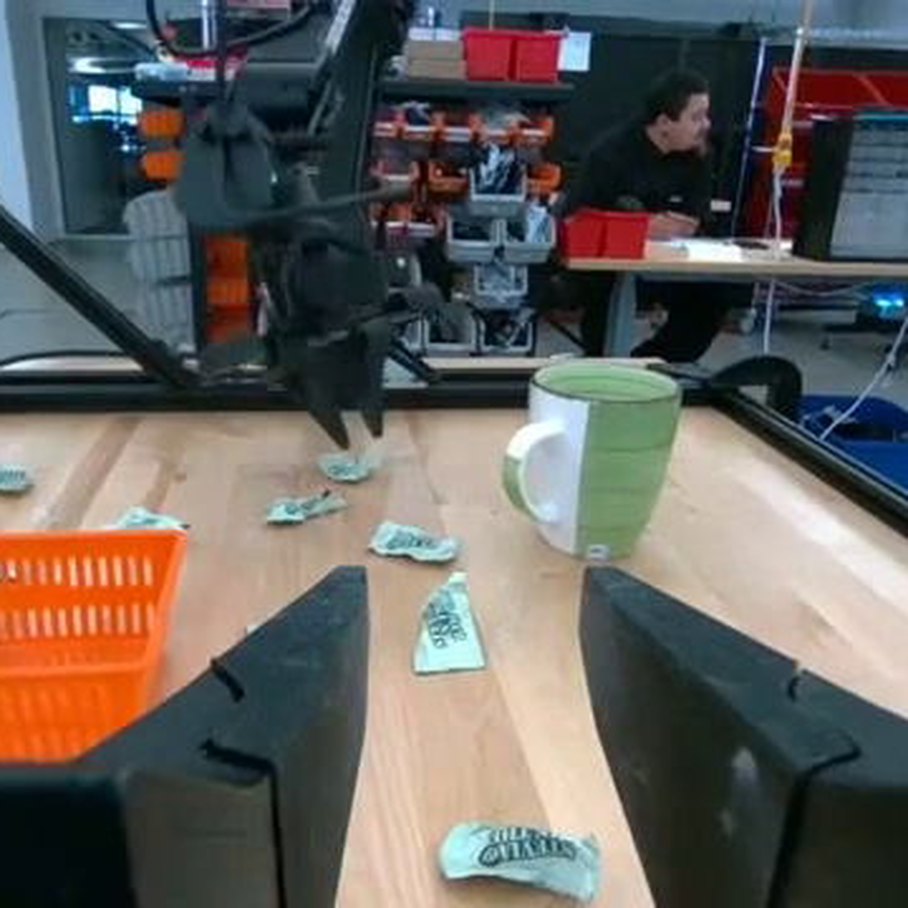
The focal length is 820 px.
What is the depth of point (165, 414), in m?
0.729
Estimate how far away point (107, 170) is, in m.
4.984
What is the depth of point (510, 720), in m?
0.357
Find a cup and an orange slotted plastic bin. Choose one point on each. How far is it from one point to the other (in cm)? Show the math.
Cup: pixel (593, 445), depth: about 45.4 cm
Orange slotted plastic bin: pixel (16, 606), depth: about 38.8 cm
Gap across the image: about 30.2 cm
Depth gap = 45.4 - 38.8 = 6.6 cm
Distance = sqrt(gap across the image^2 + depth gap^2) = sqrt(30.2^2 + 6.6^2) = 30.9 cm
